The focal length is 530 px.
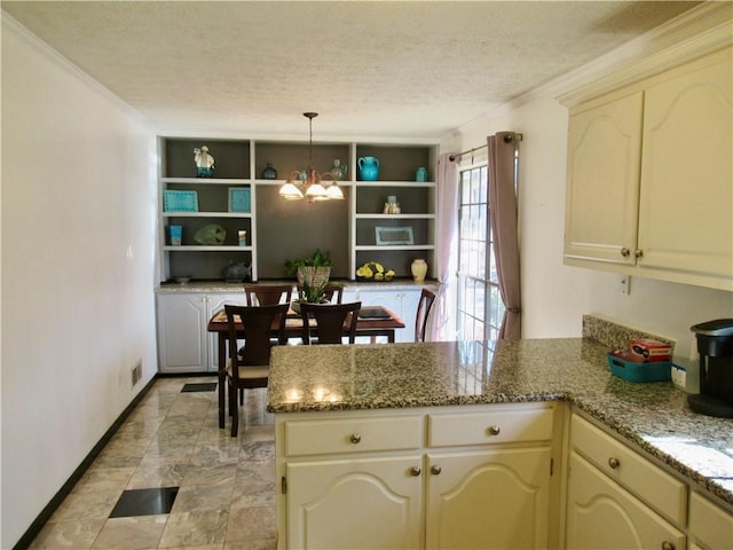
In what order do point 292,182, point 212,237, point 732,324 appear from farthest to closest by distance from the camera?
point 212,237 > point 292,182 > point 732,324

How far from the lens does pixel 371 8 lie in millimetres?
2131

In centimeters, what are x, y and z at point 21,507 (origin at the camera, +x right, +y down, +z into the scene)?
(-153, 103, 235)

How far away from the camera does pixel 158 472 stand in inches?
123

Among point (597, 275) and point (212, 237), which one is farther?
point (212, 237)

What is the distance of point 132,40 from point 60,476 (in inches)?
87.9

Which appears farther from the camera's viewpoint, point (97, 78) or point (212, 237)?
point (212, 237)

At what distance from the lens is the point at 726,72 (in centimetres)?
158

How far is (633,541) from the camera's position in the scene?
1591 mm

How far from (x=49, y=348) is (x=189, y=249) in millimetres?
2649

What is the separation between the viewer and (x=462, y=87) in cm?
340

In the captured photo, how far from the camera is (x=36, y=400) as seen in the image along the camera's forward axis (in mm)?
2492

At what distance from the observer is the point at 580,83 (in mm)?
2988

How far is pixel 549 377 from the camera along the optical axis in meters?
2.13

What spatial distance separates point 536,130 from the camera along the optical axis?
347 cm

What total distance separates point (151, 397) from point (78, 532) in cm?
204

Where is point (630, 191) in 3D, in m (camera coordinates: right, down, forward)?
(1.00, -0.31, 2.00)

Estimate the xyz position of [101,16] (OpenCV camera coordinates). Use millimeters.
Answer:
(-1124, -1095, 2250)

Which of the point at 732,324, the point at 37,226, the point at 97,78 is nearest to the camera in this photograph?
the point at 732,324

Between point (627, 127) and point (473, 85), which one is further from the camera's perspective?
point (473, 85)

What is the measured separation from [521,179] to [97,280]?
289 centimetres

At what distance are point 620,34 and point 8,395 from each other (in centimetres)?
312

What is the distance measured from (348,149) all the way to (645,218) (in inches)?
164
